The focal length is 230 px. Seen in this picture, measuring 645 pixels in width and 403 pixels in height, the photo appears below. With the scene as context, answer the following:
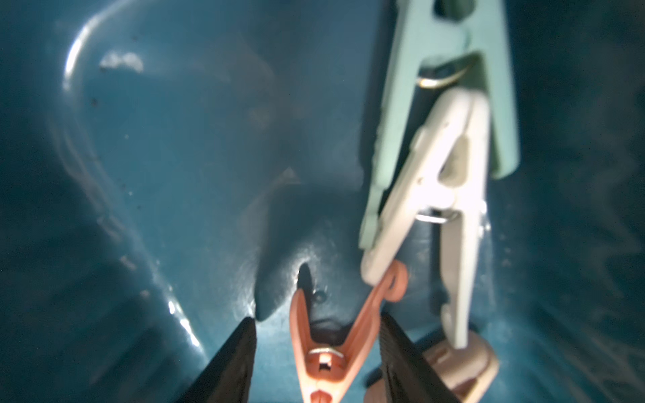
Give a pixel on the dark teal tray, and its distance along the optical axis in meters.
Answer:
(174, 174), 0.080 meters

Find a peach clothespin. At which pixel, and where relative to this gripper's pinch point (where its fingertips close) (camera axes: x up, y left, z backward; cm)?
(326, 362), offset (-1.2, -0.3, 0.1)

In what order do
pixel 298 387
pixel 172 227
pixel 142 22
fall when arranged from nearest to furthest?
pixel 142 22 → pixel 172 227 → pixel 298 387

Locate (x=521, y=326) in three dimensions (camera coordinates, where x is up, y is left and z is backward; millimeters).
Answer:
(-43, -74, -81)

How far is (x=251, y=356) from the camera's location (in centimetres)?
8.9

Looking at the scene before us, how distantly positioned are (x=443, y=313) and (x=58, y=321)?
0.13 metres

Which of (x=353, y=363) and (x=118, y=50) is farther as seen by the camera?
(x=353, y=363)

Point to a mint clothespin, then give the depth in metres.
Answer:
(390,140), 0.059 metres

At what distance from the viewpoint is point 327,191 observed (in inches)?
3.06

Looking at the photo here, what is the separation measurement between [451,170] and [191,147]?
0.08 m

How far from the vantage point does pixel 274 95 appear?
6.9 cm

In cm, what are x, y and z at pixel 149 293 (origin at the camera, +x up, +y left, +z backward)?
(-3.7, 7.1, -9.5)

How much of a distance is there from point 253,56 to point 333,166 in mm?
38

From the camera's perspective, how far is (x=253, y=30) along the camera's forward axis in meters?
0.06

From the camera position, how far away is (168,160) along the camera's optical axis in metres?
0.08

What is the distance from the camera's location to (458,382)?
0.08 metres

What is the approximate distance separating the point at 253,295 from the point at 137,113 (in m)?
0.07

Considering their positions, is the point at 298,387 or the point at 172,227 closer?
the point at 172,227

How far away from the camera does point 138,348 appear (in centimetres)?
9.1

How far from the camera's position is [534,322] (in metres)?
0.08

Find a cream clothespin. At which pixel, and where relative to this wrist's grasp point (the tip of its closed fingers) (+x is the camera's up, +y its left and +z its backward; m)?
(443, 167), offset (0.059, -0.035, 0.032)
